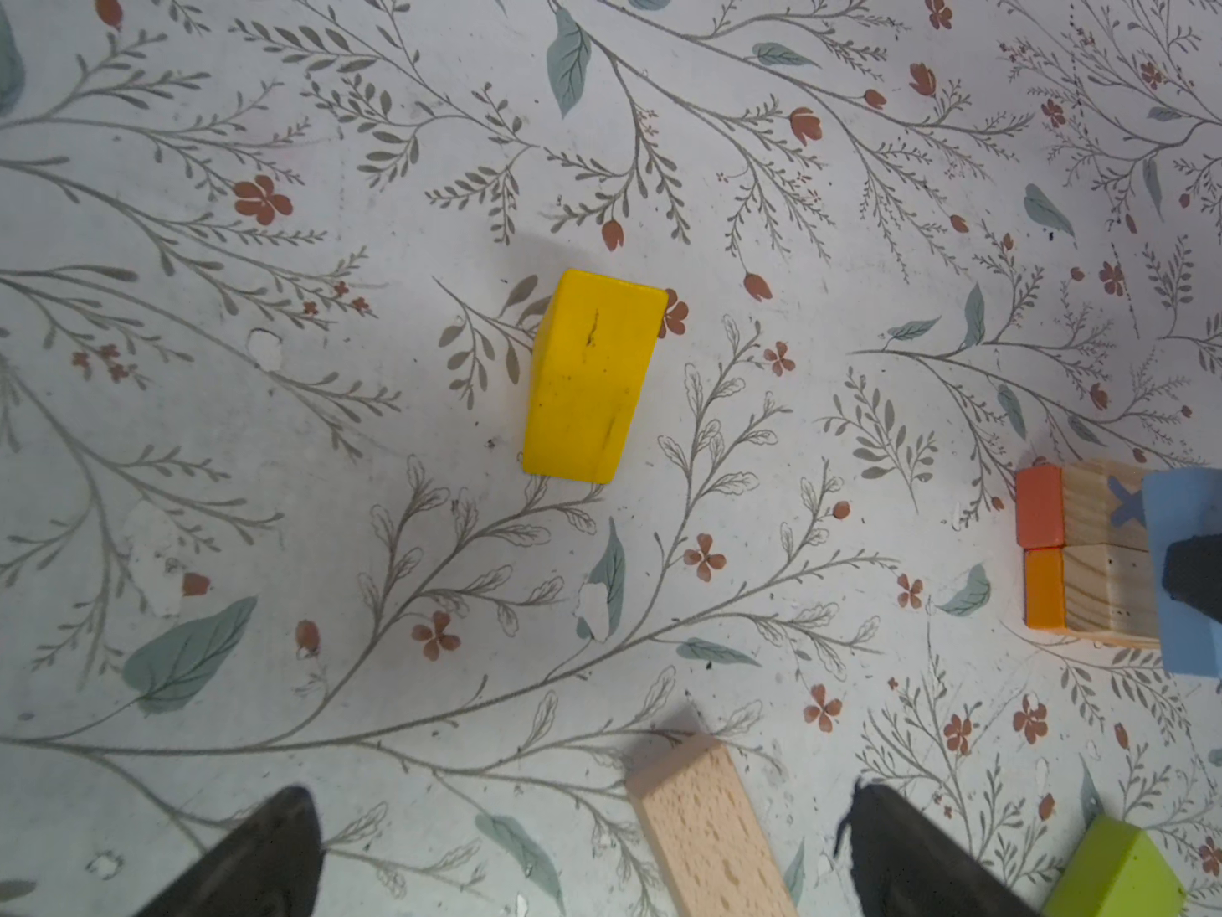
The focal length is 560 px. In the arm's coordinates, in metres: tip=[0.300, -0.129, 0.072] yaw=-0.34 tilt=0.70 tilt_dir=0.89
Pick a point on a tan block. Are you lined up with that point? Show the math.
Tan block: pixel (691, 804)
Where the gripper would land if it went straight down: (519, 735)
Gap right in the image ≈ 0.046 m
Gap up in the image ≈ -0.017 m
Image right, in the arm's axes = (cos(yaw), sin(yaw)) = (cos(-0.34), sin(-0.34)) = (0.943, -0.333)
Image up, in the arm's axes = (-sin(yaw), cos(yaw)) = (0.333, 0.943)
Move = gap right · image right + gap up · image up = 0.046 · (0.943, -0.333) + (-0.017) · (0.333, 0.943) = (0.038, -0.031) m
New position = tip + move = (0.300, -0.129) + (0.038, -0.031) = (0.338, -0.160) m
Length of the move = √(0.038² + (-0.031)²) = 0.049 m
Lined up (within 0.02 m)? 0.049 ≥ 0.02, so no
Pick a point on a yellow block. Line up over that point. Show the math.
Yellow block: pixel (602, 319)
Where the gripper would land if it went straight down: (519, 735)
Gap right in the image ≈ 0.014 m
Gap up in the image ≈ 0.104 m
Image right, in the arm's axes = (cos(yaw), sin(yaw)) = (cos(-0.34), sin(-0.34)) = (0.943, -0.333)
Image up, in the arm's axes = (-sin(yaw), cos(yaw)) = (0.333, 0.943)
Move = gap right · image right + gap up · image up = 0.014 · (0.943, -0.333) + 0.104 · (0.333, 0.943) = (0.048, 0.093) m
New position = tip + move = (0.300, -0.129) + (0.048, 0.093) = (0.348, -0.036) m
Length of the move = √(0.048² + 0.093²) = 0.105 m
Lined up to begin with (within 0.02 m)? 0.105 ≥ 0.02, so no
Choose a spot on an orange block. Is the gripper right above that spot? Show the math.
Orange block: pixel (1043, 563)
Where the gripper would land if it went straight down: (519, 735)
Gap right in the image ≈ 0.202 m
Gap up in the image ≈ 0.048 m
Image right, in the arm's axes = (cos(yaw), sin(yaw)) = (cos(-0.34), sin(-0.34)) = (0.943, -0.333)
Image up, in the arm's axes = (-sin(yaw), cos(yaw)) = (0.333, 0.943)
Move = gap right · image right + gap up · image up = 0.202 · (0.943, -0.333) + 0.048 · (0.333, 0.943) = (0.206, -0.022) m
New position = tip + move = (0.300, -0.129) + (0.206, -0.022) = (0.506, -0.151) m
Length of the move = √(0.206² + (-0.022)²) = 0.207 m
Lined up (within 0.02 m)? 0.207 ≥ 0.02, so no
